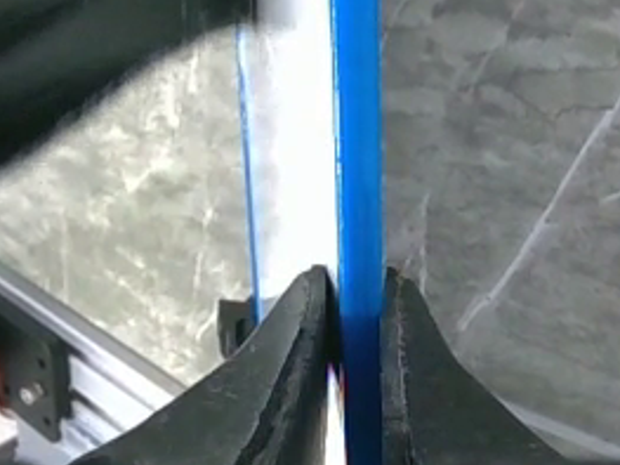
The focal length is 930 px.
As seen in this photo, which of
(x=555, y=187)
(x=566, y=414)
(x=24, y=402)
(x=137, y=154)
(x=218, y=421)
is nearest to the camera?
(x=218, y=421)

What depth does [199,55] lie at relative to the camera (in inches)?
14.46

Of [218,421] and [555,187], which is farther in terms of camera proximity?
[555,187]

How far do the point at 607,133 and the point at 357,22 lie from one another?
6.51 inches

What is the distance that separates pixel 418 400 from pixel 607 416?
8.60 inches

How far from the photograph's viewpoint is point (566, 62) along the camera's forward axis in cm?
25.8

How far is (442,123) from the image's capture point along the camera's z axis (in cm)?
29.6

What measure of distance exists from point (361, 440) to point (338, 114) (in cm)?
4.6

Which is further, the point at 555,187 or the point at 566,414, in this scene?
the point at 566,414

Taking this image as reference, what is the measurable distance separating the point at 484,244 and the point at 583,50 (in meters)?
0.07

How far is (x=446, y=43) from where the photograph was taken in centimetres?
28.5

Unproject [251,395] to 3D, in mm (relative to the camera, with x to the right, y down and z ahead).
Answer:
(-6, 16, 94)

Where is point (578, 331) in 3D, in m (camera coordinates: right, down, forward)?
(0.084, 0.031, 0.286)

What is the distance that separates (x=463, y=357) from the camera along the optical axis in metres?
0.32

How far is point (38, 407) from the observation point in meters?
0.55

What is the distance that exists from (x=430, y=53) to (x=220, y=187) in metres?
0.13

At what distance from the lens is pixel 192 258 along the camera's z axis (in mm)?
416

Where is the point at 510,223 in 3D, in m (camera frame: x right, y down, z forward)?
(0.064, -0.003, 0.290)

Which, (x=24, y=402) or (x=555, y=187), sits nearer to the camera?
(x=555, y=187)

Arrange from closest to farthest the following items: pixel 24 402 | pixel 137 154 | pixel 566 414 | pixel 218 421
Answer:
pixel 218 421 → pixel 566 414 → pixel 137 154 → pixel 24 402

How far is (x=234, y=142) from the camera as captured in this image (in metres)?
0.37

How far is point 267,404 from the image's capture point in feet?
0.30

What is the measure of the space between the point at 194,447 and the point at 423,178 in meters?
0.24
